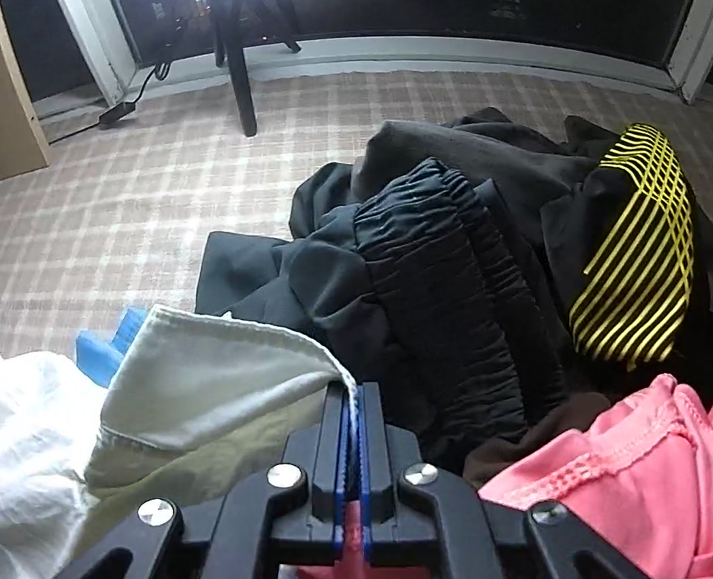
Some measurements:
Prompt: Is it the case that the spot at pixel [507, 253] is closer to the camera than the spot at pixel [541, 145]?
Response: Yes

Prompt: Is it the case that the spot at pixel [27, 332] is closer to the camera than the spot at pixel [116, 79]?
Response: Yes

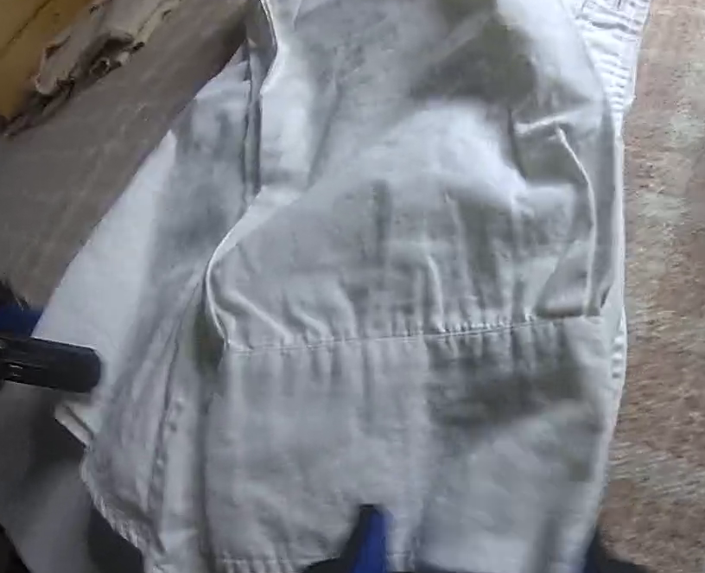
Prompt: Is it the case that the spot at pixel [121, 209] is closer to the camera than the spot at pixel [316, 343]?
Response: No

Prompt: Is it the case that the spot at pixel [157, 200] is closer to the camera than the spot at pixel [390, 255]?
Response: No

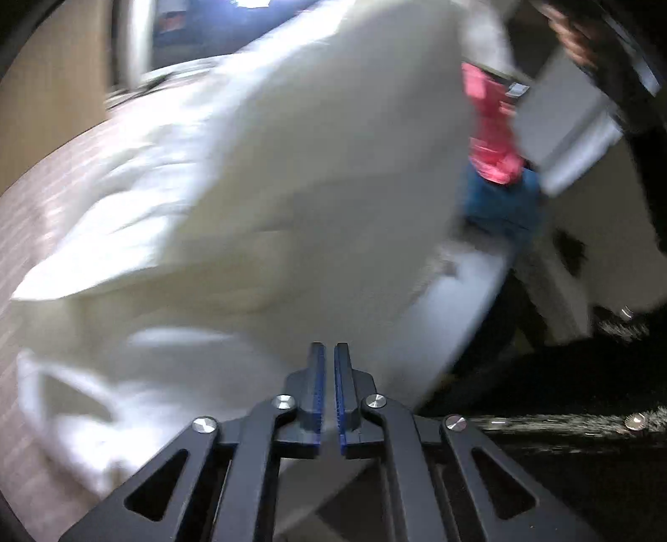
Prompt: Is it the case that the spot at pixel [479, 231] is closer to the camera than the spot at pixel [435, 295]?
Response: No

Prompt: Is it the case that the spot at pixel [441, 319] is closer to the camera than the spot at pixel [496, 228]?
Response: Yes

